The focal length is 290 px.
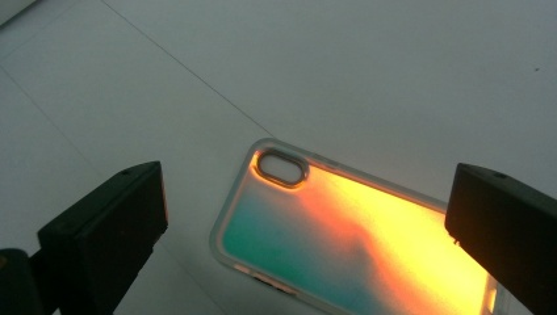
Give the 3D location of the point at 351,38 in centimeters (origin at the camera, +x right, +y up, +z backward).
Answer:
(5.2, 8.4, -20.2)

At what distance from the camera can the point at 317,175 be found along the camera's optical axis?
17.1cm

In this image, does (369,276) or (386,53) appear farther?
(386,53)

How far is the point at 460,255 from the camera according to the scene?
150 millimetres

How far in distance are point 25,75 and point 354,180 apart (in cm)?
25.5

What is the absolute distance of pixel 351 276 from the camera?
152 millimetres

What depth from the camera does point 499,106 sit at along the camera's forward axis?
0.573 ft

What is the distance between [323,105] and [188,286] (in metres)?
0.135

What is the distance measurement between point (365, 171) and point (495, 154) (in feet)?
0.249

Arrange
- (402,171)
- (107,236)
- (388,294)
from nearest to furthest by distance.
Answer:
(107,236)
(388,294)
(402,171)

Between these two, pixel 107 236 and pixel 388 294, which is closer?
pixel 107 236

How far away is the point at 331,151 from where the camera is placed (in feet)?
0.575

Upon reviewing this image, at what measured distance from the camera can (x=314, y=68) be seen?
196 mm

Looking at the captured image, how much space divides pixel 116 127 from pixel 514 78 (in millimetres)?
263

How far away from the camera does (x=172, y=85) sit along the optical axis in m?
0.202

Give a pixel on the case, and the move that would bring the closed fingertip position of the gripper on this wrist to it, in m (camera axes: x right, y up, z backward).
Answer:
[355,242], offset (0.034, -0.040, -0.044)

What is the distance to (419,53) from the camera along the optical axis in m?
0.192

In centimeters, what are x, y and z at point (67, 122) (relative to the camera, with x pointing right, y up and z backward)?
(-14.9, 2.4, -20.0)
